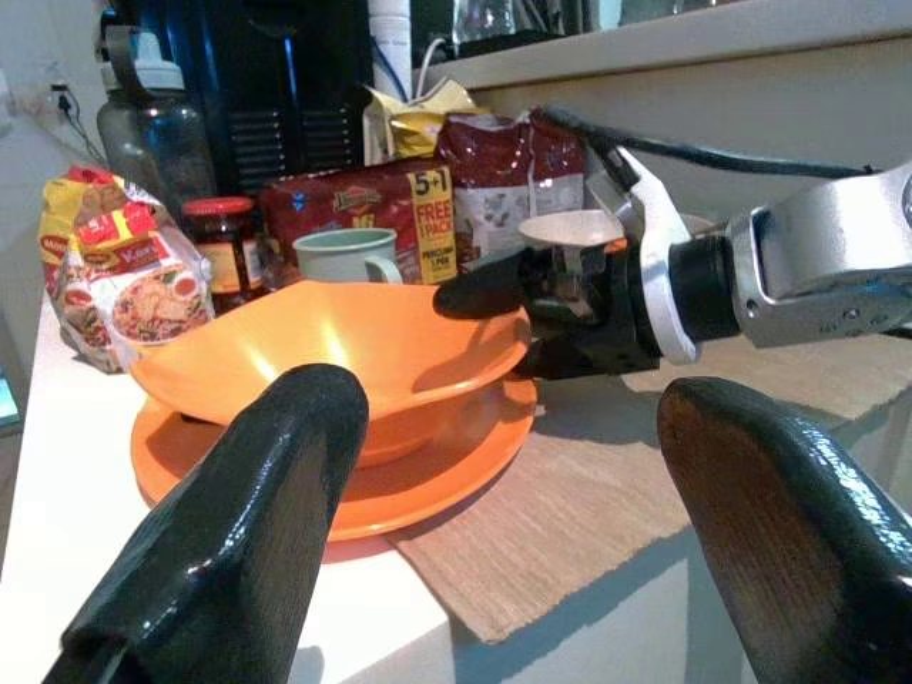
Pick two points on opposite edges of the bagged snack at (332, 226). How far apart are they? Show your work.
Real size ~ 17.6 cm
Opposite edges: (268, 230), (450, 219)
Size in the image = sqrt((450 - 268)**2 + (230 - 219)**2) = 182 px
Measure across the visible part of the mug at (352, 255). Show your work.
Real size ~ 7.5 cm
Opposite edges: (297, 255), (395, 255)
Size in the image = 395 - 297 = 98 px
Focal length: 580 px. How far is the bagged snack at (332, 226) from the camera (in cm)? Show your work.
Distance from the camera = focal length * real size / size in the image = 580 * 17.6 / 182 = 56.1 cm
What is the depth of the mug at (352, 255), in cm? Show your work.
Distance from the camera = focal length * real size / size in the image = 580 * 7.5 / 98 = 44.4 cm
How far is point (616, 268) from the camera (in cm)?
26.1
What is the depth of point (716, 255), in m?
0.244
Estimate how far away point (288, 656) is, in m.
0.075
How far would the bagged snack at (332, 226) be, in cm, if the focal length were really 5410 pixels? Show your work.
Distance from the camera = focal length * real size / size in the image = 5410 * 17.6 / 182 = 523.2 cm
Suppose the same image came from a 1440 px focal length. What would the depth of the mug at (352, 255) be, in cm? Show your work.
Distance from the camera = focal length * real size / size in the image = 1440 * 7.5 / 98 = 110.2 cm
